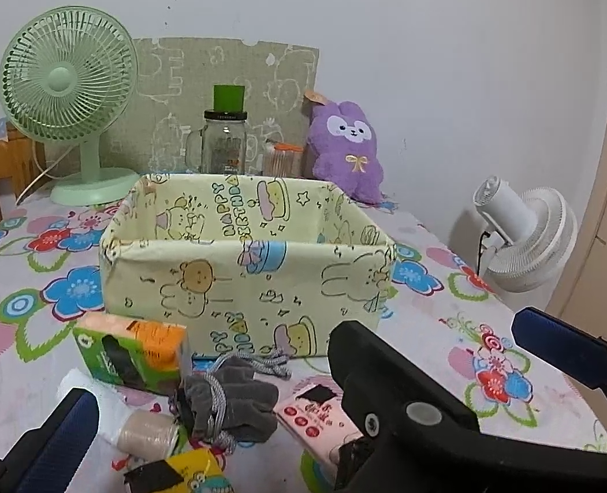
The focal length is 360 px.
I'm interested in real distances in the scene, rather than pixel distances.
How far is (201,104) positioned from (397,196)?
49.2cm

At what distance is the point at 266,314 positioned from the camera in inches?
9.17

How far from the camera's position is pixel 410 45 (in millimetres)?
683

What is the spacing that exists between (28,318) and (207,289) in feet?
0.626

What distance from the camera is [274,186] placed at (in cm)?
34.8

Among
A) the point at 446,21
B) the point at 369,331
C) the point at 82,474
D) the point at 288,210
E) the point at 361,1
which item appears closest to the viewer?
the point at 369,331

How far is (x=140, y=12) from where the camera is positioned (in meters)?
0.525

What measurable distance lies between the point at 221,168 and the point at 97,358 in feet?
1.401

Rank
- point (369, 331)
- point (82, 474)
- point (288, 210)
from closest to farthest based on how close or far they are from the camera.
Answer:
point (369, 331), point (82, 474), point (288, 210)

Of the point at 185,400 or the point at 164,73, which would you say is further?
the point at 164,73

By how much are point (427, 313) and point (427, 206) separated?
0.582 m

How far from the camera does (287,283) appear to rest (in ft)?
0.739

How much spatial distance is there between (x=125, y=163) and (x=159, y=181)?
1.370 feet

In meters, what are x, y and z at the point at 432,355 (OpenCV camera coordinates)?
(0.118, 0.093, 0.293)

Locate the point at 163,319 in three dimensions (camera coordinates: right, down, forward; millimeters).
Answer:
(-90, 47, 214)

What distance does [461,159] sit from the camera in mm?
840

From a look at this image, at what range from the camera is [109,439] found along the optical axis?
158 millimetres

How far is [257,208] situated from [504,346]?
0.965 ft

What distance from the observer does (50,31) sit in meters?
0.326

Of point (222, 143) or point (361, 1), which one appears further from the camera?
point (361, 1)

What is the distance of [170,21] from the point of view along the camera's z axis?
0.552m

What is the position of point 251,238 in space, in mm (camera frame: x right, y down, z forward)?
(-53, -9, 360)

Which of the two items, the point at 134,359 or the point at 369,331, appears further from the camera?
the point at 134,359
